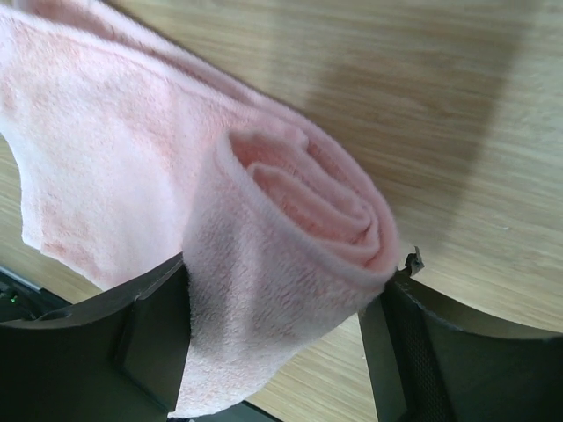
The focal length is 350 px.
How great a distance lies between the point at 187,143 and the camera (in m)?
0.167

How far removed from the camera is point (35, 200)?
0.253 m

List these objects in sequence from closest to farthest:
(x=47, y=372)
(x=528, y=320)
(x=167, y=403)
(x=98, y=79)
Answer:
(x=47, y=372) < (x=167, y=403) < (x=528, y=320) < (x=98, y=79)

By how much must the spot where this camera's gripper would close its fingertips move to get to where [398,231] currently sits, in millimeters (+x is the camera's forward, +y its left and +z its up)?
(4, -54, 9)

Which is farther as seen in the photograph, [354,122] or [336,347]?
[336,347]

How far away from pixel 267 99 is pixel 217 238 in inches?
2.57

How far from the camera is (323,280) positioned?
106 millimetres

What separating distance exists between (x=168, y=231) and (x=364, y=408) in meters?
0.187

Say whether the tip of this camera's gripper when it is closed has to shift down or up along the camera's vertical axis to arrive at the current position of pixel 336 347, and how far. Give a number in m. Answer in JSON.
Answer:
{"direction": "down", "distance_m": 0.070}

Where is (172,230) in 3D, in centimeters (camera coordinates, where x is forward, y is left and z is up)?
(20.5, 6.5, -1.2)

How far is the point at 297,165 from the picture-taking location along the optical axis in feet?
0.434

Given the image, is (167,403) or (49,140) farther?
(49,140)

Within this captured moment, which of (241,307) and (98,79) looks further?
(98,79)

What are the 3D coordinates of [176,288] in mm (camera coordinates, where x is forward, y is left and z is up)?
(109, 34, -25)

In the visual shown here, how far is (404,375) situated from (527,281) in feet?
0.292

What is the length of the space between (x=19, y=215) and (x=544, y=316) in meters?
0.405

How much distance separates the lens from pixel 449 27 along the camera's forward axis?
0.106m

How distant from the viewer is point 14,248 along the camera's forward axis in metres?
0.378

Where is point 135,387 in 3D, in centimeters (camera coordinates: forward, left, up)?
(8.0, 3.5, -4.2)

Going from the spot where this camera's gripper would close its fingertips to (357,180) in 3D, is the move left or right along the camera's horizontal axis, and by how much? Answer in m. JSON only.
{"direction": "right", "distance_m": 0.033}

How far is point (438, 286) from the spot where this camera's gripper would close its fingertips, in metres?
0.078

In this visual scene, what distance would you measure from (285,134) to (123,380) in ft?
0.339

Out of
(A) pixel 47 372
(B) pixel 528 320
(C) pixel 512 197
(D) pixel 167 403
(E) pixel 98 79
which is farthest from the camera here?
(E) pixel 98 79

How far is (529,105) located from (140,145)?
0.171m

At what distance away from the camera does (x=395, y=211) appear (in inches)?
5.84

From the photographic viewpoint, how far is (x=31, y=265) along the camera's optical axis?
0.385 metres

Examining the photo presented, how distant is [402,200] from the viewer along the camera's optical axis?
0.144m
